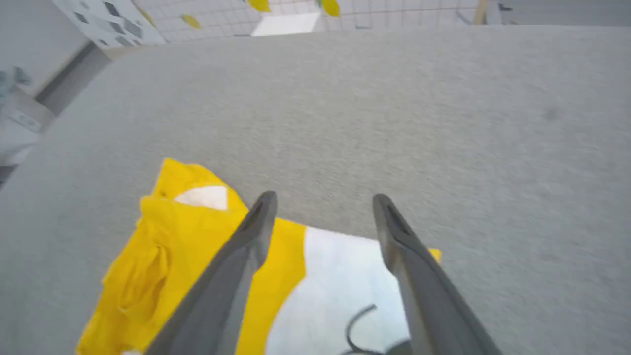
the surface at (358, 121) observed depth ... 219 millimetres.
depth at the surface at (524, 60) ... 217 millimetres.
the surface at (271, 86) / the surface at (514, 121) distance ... 230 millimetres.
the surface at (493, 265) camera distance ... 142 millimetres.
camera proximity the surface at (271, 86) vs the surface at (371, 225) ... The surface at (371, 225).
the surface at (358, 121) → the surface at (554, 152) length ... 144 millimetres.
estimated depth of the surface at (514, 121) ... 185 millimetres.
